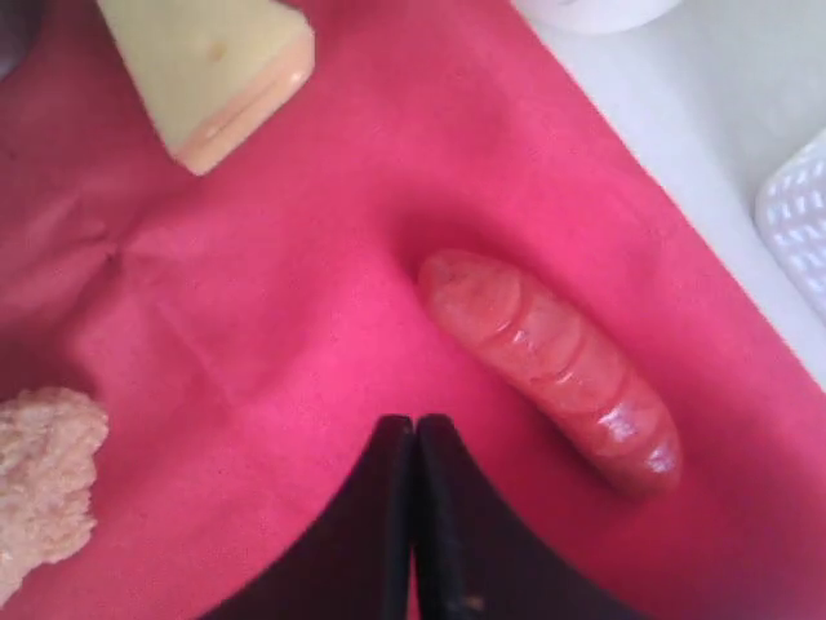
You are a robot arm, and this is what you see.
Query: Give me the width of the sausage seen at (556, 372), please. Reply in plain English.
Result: A gripper closing on the sausage seen at (556, 372) needs an opening of about 2.8 centimeters.
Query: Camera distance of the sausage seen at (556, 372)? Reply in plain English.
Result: The distance from the camera to the sausage seen at (556, 372) is 17.0 centimeters.
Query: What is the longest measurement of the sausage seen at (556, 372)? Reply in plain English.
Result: The longest visible dimension of the sausage seen at (556, 372) is 9.2 centimeters.
